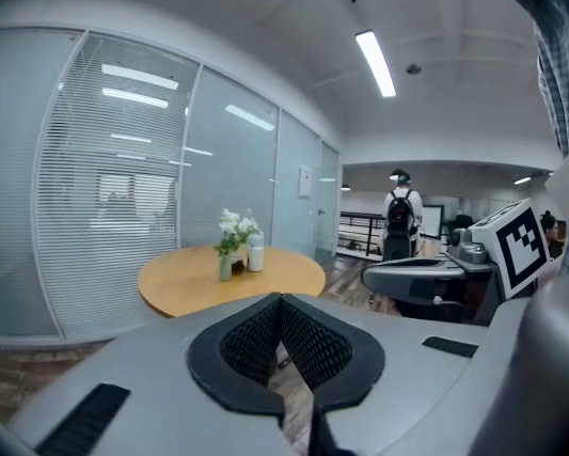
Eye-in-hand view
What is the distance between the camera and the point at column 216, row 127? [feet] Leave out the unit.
4.0
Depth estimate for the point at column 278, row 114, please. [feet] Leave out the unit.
5.8
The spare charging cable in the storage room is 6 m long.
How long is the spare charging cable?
6 m
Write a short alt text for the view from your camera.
A robot gripper in an office space with a round wooden table, glass partitions and a person wearing a backpack in the background.
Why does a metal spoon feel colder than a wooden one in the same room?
Metal conducts heat away from your skin faster than wood does, so it feels colder even at the same temperature.
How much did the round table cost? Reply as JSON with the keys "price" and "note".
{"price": null, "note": "The price of the table can't be told from the photo."}
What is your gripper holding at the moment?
Nothing.
